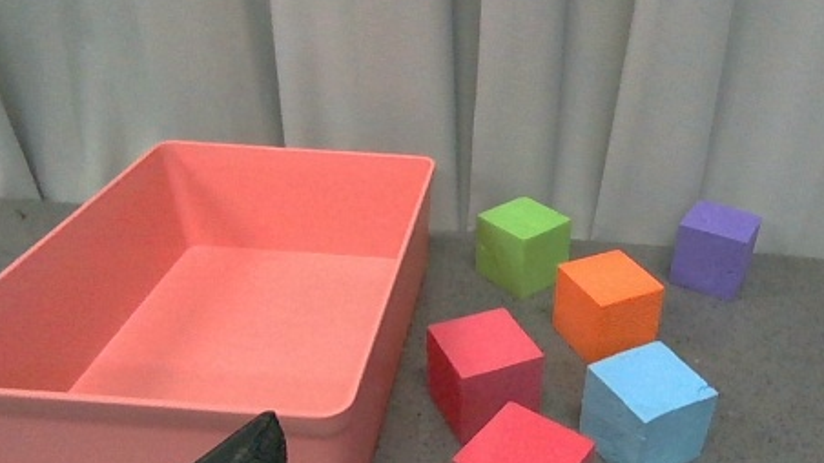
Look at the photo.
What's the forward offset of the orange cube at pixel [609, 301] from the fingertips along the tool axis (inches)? About 15.2 in along the axis.
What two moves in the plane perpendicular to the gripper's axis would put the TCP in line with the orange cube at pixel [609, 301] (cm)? Go 5.9 cm to the right and 19.6 cm down.
